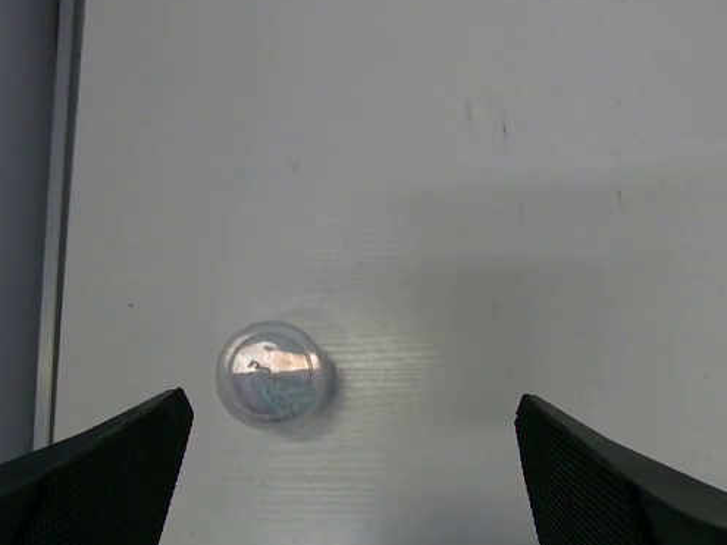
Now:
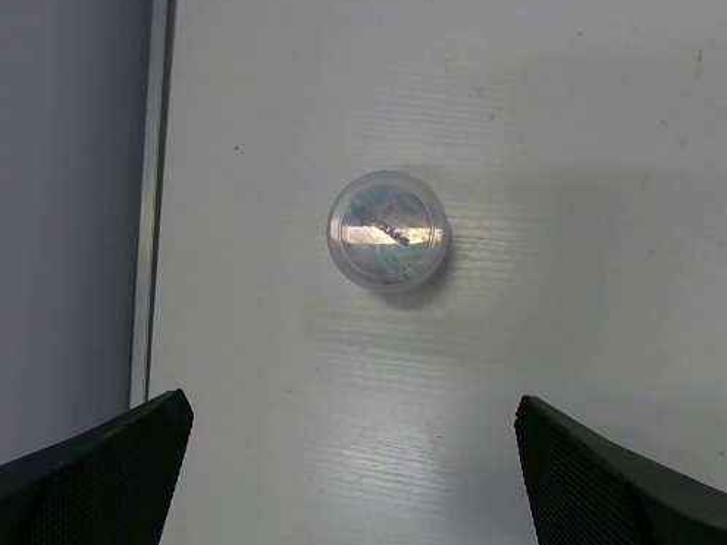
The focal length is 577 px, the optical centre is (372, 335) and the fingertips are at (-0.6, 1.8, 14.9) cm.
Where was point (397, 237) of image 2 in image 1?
[281, 378]
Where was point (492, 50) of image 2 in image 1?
[354, 210]
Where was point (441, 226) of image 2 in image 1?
[320, 364]
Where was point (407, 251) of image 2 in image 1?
[292, 390]
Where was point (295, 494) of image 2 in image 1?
out of view
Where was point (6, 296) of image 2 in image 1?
out of view
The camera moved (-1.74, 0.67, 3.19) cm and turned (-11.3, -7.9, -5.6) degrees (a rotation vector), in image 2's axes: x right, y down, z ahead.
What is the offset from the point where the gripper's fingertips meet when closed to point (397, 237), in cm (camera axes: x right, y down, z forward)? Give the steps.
In image 1: (281, 378)
Lens distortion: small
Corrected for the turn = (281, 378) rotated by (11.3, 7.9, 5.6) degrees = (363, 259)
Disparity in x = 363 − 397 = -34 px
Pixels from centre = 363 − 372 = -9 px
Depth = (focal length × move right − pixels from centre × move ahead) / disparity = (577 × (-1.74) − (-9) × 3.19) / (-34) = (-1003.98 − (-28.71)) / (-34) = -975.27 / (-34) = 28.7 cm
Right of the camera = (x − centre x) × depth / focal length = (397 − 372) × 28.7 / 577 = 1.2 cm
Down from the camera = (y − centre y) × depth / focal length = (237 − 335) × 28.7 / 577 = -4.9 cm
From the fingertips = (right, down, depth) − fingertips = (1.2, -4.9, 28.7) − (-0.6, 1.8, 14.9) = (1.8, -6.7, 13.8) cm
Would the fingertips close on that exact spot? no
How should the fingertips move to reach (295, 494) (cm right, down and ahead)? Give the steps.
In image 1: out of view, so can't triangulate
Depth by eye ≈ 34.5 cm
Right of the camera = (x − centre x) × depth / focal length = (295 − 372) × 34.5 / 577 = -4.6 cm
Down from the camera = (y − centre y) × depth / focal length = (494 − 335) × 34.5 / 577 = 9.5 cm
From the fingertips = (right, down, depth) − fingertips = (-4.6, 9.5, 34.5) − (-0.6, 1.8, 14.9) = (-4.0, 7.7, 19.6) cm
Would the fingertips close on that exact spot? no
